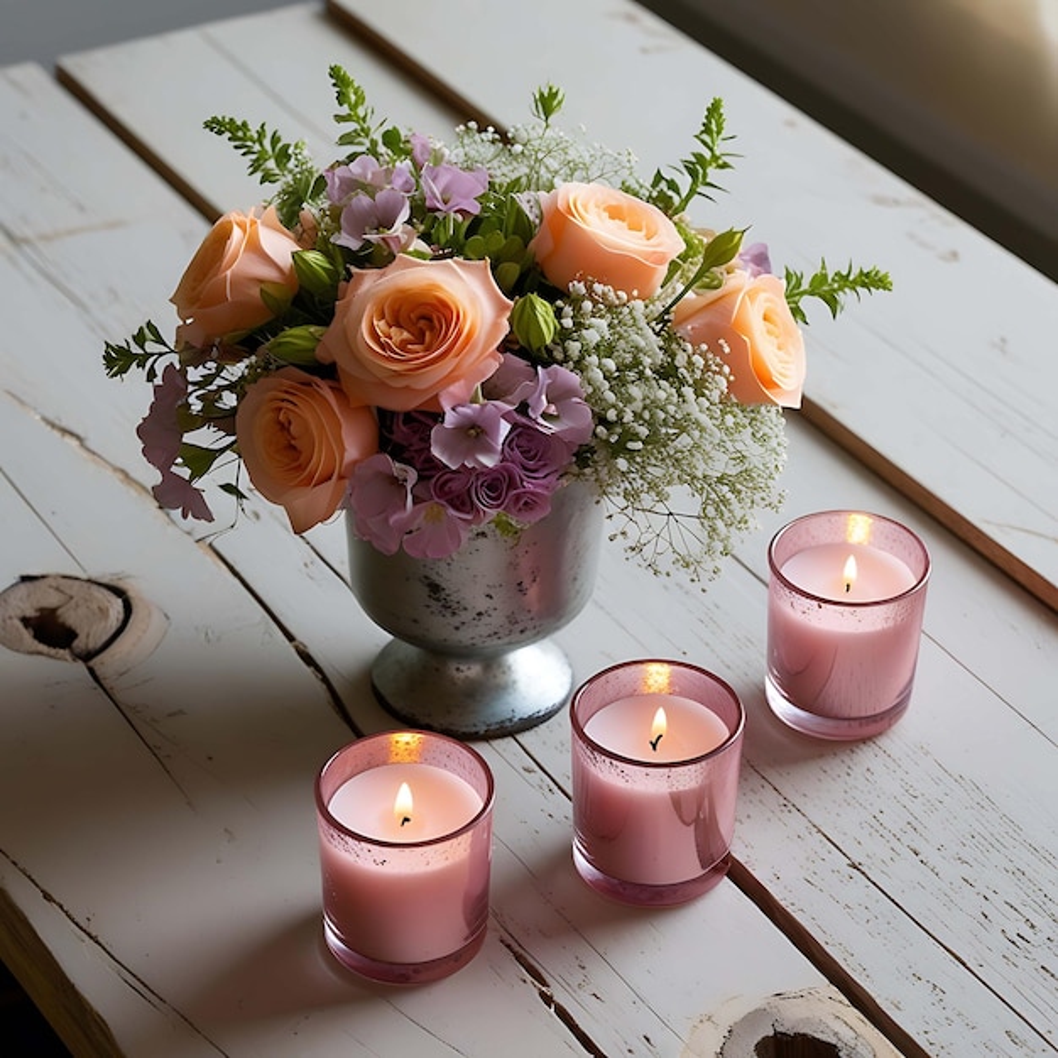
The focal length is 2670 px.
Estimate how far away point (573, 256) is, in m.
1.042
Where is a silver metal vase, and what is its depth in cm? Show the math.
Position in the image: (482, 621)
Endpoints: (381, 702), (600, 523)
Apparent span = sqrt((600 - 381)**2 + (702 - 523)**2) = 283 px
Real span ~ 12.0 cm
Distance = focal length * real span / apparent span = 2670 * 12.0 / 283 = 113.2 cm
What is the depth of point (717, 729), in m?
1.077
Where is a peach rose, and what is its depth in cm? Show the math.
Position in the image: (416, 333)
Endpoints: (323, 362), (511, 303)
Apparent span = sqrt((511 - 323)**2 + (362 - 303)**2) = 197 px
Real span ~ 7.4 cm
Distance = focal length * real span / apparent span = 2670 * 7.4 / 197 = 100.3 cm
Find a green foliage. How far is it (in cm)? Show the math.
Position in the image: (695, 166)
Endpoints: (665, 212), (722, 100)
Apparent span = sqrt((722 - 665)**2 + (212 - 100)**2) = 126 px
Real span ~ 5.1 cm
Distance = focal length * real span / apparent span = 2670 * 5.1 / 126 = 108.1 cm
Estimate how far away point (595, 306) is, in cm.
104.5
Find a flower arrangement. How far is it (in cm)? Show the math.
Position in the image: (484, 337)
Endpoints: (112, 343), (876, 289)
Apparent span = sqrt((876 - 112)**2 + (343 - 289)**2) = 766 px
Real span ~ 30.1 cm
Distance = focal length * real span / apparent span = 2670 * 30.1 / 766 = 104.9 cm
